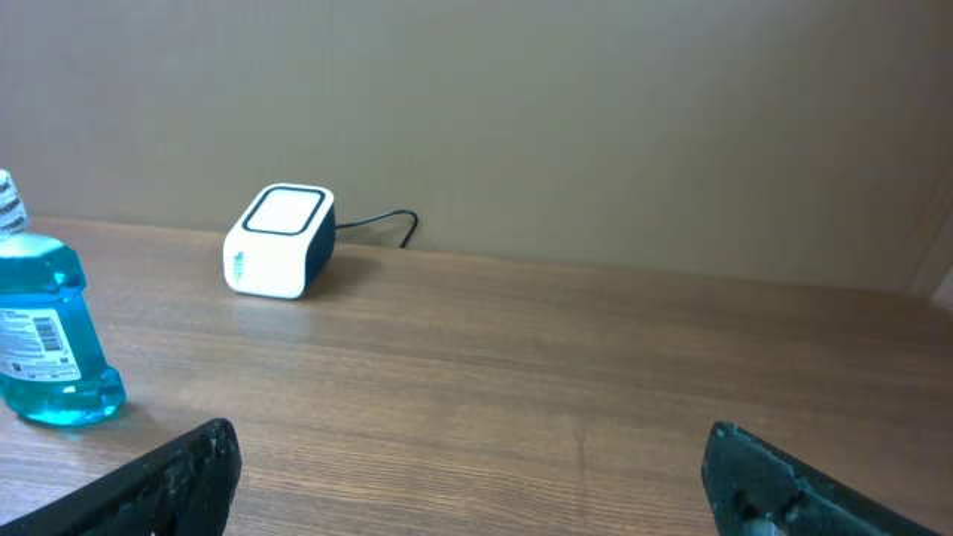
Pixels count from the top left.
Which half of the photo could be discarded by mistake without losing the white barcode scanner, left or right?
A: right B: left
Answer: A
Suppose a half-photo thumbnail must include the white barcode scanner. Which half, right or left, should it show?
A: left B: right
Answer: A
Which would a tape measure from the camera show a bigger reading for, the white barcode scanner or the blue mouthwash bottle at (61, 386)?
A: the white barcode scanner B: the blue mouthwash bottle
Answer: A
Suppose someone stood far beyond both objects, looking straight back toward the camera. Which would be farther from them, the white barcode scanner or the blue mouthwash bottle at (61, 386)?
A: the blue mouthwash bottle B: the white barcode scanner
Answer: A
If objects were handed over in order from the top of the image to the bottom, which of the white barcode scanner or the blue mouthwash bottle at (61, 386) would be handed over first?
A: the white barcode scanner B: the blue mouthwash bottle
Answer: A
